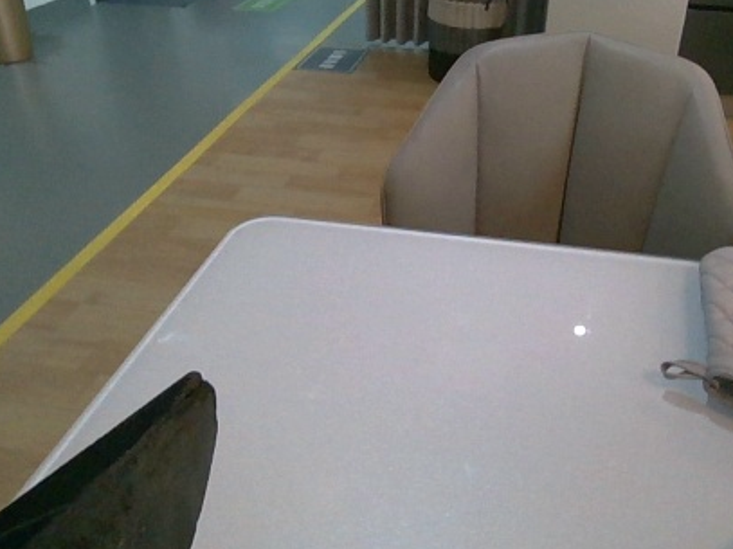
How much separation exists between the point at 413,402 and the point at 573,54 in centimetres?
54.0

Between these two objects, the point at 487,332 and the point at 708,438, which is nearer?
the point at 708,438

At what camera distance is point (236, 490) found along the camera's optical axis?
0.535 meters

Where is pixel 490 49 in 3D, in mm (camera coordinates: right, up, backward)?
(161, 291, -910)

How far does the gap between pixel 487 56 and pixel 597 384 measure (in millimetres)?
483

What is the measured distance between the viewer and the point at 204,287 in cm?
76.9

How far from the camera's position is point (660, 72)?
0.860 meters

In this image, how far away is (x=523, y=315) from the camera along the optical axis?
70.2 centimetres

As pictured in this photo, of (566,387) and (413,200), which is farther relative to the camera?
(413,200)

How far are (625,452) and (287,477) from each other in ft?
0.849

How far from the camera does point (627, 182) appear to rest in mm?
915

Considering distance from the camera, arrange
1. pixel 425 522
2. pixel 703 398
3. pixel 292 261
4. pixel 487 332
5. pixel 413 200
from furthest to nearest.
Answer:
pixel 413 200 → pixel 292 261 → pixel 487 332 → pixel 703 398 → pixel 425 522

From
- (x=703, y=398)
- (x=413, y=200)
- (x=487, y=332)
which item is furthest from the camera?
(x=413, y=200)

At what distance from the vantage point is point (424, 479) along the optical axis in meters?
0.534

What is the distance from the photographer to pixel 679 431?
55.8 cm

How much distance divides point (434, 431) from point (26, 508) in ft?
1.696

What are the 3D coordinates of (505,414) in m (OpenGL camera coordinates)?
(0.114, -0.115, -0.586)

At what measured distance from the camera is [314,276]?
2.556 ft

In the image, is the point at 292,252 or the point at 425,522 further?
the point at 292,252

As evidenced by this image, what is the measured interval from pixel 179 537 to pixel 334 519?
0.438 metres

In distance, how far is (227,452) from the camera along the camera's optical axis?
0.569 metres

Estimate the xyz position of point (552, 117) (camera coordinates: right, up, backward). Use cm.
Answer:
(24.5, 20.7, -92.3)

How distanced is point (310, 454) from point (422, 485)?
0.091 meters
